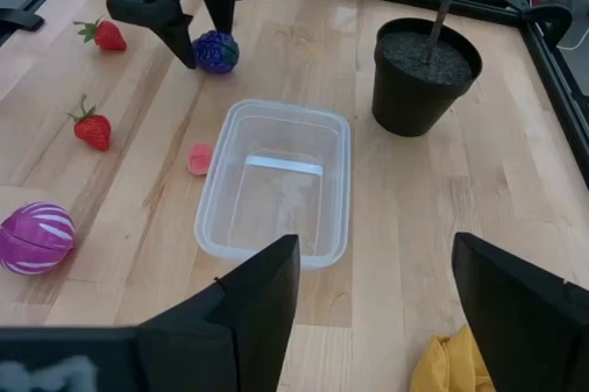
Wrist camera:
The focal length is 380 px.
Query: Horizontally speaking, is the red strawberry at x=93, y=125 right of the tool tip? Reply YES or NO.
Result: NO
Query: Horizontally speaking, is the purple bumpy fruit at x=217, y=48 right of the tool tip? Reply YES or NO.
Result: NO
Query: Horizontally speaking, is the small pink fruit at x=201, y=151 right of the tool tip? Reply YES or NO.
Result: NO
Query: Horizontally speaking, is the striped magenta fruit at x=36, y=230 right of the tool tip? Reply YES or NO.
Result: NO
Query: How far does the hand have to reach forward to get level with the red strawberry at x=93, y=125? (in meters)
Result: 0.260 meters
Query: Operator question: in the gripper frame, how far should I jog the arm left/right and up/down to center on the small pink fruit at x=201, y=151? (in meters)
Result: left 0.148 meters / down 0.046 meters
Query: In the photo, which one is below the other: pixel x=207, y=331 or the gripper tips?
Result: pixel x=207, y=331
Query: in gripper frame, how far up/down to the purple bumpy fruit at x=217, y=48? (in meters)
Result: up 0.050 meters
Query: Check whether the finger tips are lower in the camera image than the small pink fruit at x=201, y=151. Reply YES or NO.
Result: YES
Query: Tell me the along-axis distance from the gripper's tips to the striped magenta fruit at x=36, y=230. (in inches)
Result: 5.8 inches
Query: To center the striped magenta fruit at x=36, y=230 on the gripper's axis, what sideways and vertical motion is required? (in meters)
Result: left 0.233 meters / down 0.073 meters
